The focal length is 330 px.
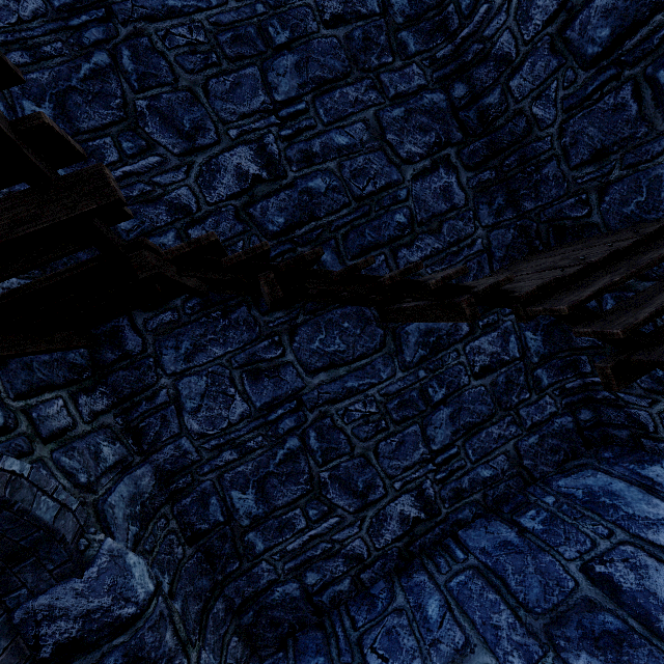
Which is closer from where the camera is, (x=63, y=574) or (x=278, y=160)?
(x=63, y=574)

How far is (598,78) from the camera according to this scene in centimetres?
329

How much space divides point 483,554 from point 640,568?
1.57 m

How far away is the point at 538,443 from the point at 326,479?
10.8 ft

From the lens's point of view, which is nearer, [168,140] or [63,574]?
[63,574]

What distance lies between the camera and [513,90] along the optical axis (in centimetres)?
412

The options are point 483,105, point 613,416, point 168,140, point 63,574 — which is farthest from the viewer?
point 613,416

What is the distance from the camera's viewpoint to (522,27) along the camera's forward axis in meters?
3.71

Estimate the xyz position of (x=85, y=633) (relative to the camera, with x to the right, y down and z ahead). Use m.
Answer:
(-1.84, 2.25, 2.47)

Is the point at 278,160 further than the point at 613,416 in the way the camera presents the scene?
No

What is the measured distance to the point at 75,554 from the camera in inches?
96.3

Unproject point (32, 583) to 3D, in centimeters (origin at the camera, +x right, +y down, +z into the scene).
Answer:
(-216, 181, 239)

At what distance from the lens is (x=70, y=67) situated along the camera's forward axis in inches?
148

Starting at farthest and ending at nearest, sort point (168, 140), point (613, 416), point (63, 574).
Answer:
point (613, 416), point (168, 140), point (63, 574)

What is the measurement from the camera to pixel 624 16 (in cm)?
292

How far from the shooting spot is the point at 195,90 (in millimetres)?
3998

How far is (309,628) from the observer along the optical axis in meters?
4.43

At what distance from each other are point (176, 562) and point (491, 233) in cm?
576

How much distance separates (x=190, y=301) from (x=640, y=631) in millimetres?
5552

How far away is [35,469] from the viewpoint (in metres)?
2.43

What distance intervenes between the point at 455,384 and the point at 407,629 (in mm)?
2994

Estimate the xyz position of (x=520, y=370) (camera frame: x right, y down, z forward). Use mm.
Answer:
(2800, 579, 4938)

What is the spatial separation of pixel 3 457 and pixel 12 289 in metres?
1.15
